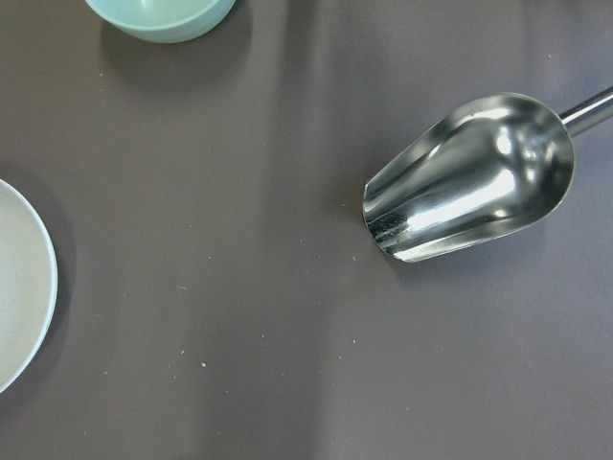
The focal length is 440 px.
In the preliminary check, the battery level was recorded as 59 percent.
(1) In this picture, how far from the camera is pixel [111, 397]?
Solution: Roughly 34.6 centimetres.
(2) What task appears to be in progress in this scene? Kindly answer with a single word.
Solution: Scooping
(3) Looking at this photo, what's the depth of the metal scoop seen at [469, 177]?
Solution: Roughly 30.9 centimetres.
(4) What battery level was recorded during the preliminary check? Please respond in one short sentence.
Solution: The recorded battery level was 59 percent.
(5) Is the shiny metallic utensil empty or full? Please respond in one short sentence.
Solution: It is empty.
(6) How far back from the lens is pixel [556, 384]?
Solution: Roughly 31.6 centimetres.
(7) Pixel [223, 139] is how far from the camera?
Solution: Roughly 36.4 centimetres.
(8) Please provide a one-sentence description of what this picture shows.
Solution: The picture shows a shiny metal scoop lying on a dark grey surface, with a pale green rounded container partly visible at the top and a white round dish partly visible at the left.
